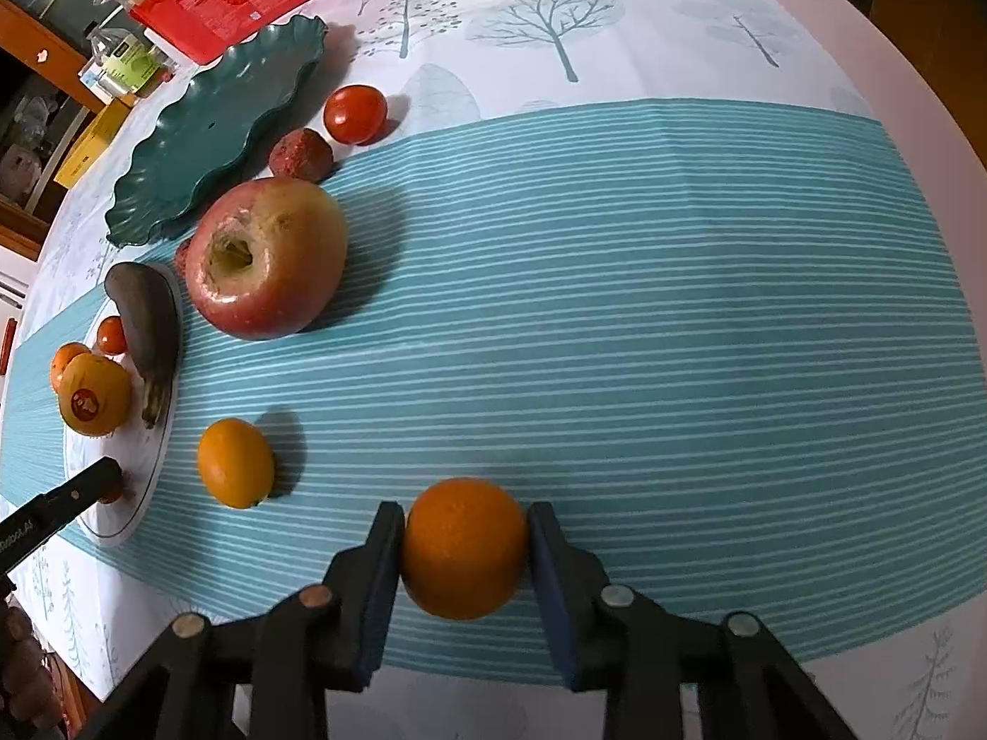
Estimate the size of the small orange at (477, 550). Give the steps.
Actual span: about 3.1 cm
Edges: (404, 543), (528, 555)
Span in pixels = sqrt((528 - 404)^2 + (555 - 543)^2) = 125 px
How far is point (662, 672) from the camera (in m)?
0.052
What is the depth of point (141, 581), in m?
0.184
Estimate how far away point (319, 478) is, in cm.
15.7
